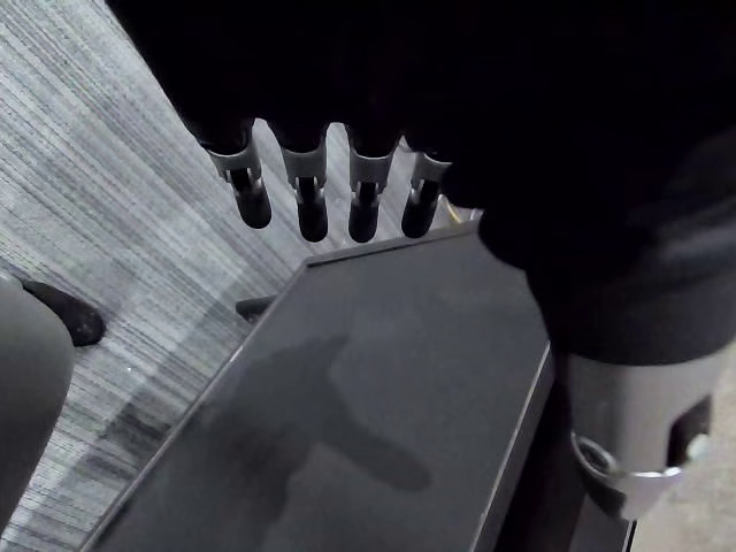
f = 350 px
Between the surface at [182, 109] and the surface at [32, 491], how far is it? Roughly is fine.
27 in
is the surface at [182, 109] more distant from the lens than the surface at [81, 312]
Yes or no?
no
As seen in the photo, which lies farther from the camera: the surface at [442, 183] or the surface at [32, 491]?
the surface at [32, 491]
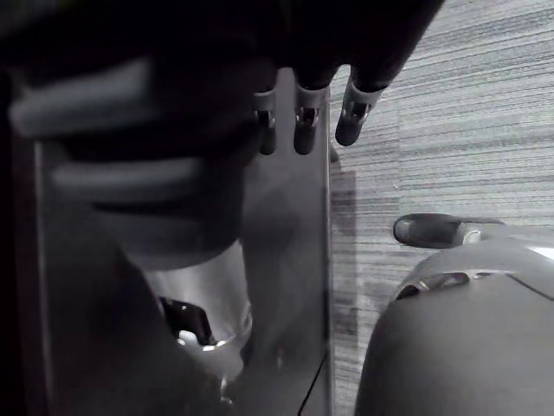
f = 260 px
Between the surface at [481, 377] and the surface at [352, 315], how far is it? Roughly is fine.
22 in
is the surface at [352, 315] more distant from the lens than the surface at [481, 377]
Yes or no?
yes
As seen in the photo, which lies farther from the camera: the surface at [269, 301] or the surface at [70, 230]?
the surface at [269, 301]
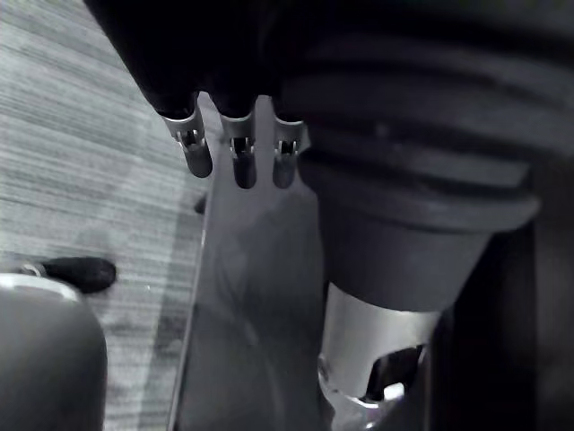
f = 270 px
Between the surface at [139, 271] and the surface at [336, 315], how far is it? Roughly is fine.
24 in
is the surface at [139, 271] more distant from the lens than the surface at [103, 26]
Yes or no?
yes
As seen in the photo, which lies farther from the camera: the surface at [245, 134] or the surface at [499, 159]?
the surface at [245, 134]
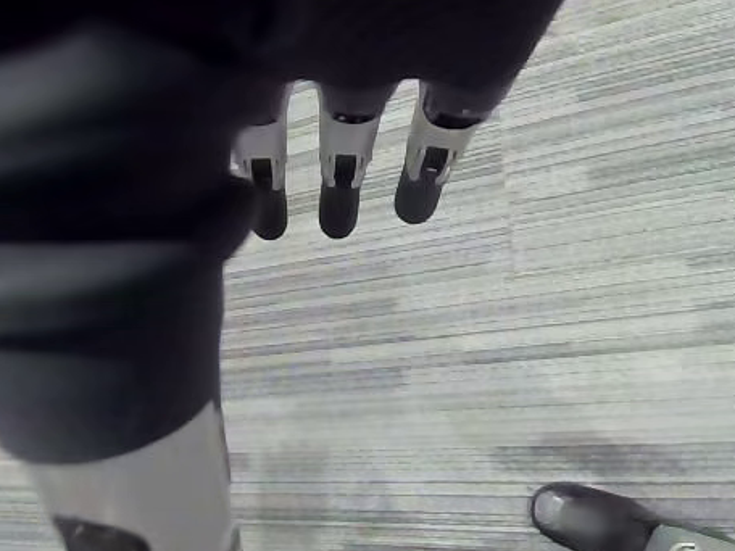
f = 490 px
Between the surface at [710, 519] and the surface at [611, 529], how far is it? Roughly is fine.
4 in
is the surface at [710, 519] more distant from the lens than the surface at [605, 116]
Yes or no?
no
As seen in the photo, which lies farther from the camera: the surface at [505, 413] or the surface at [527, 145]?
the surface at [527, 145]
